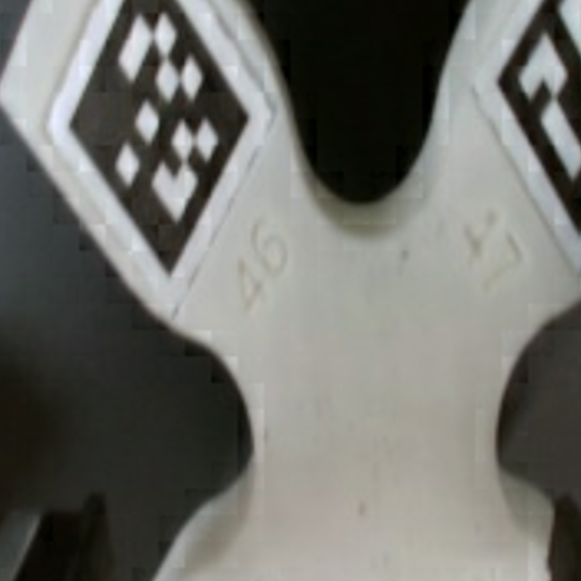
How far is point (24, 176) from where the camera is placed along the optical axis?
0.12 metres

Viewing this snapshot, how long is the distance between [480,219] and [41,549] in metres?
0.07

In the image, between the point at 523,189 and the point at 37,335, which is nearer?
the point at 523,189

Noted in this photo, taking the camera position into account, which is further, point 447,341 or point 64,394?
point 64,394

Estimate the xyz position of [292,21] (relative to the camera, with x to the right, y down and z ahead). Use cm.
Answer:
(0.0, -3.3, 11.3)

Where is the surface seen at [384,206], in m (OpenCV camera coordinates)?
(0.016, -0.008, 0.090)

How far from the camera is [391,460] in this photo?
0.09 metres

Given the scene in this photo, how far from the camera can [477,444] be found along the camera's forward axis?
0.298 feet

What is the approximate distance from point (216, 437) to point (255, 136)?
0.06 metres

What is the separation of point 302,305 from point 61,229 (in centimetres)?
6.5

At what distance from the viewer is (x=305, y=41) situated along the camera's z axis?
0.11 meters

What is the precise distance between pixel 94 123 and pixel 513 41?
65mm

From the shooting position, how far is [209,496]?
5.26 inches

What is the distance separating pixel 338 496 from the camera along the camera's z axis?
94 mm

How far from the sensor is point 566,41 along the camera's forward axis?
0.08 meters

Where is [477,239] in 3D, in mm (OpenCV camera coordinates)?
(30, -5, 84)

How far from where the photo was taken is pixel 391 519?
0.308 feet

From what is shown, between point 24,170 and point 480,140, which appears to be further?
point 24,170

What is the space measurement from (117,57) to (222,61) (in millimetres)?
16

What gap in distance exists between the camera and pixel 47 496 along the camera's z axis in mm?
135

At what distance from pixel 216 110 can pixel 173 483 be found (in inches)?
2.74
